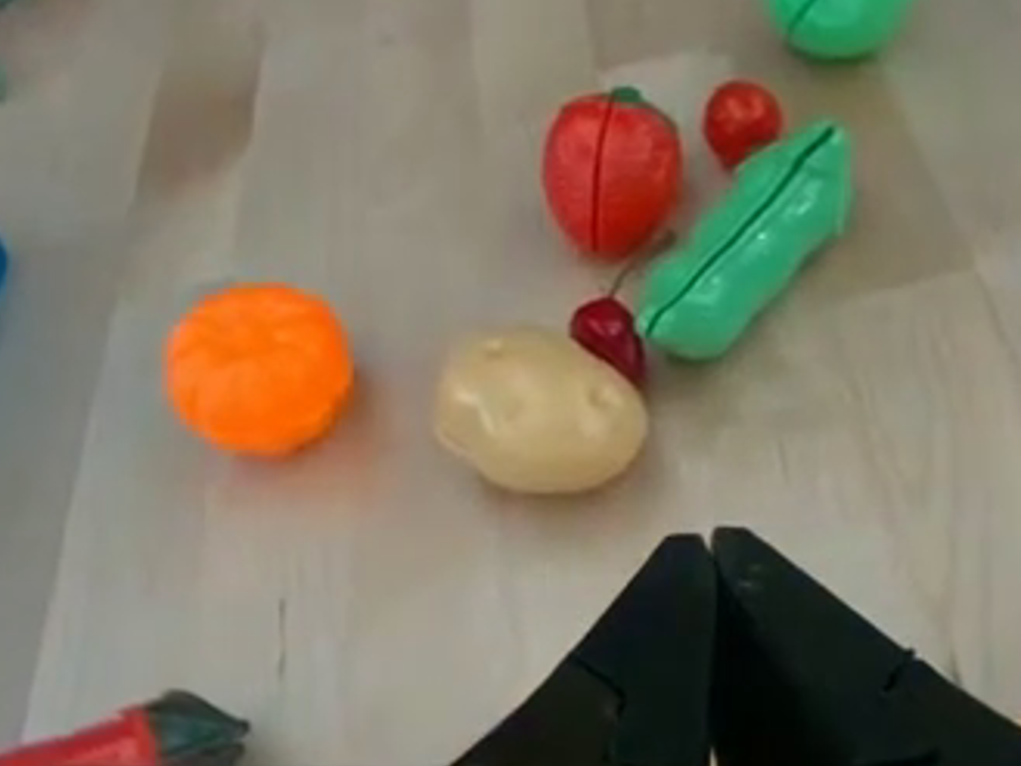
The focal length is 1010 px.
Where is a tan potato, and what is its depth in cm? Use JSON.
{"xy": [544, 417], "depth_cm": 24.9}
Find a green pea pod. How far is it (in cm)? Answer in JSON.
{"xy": [715, 280], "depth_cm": 26.7}
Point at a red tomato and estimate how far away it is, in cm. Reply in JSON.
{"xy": [743, 110], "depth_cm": 31.5}
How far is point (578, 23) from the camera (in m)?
0.390
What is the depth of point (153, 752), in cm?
22.6
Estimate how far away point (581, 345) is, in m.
0.263
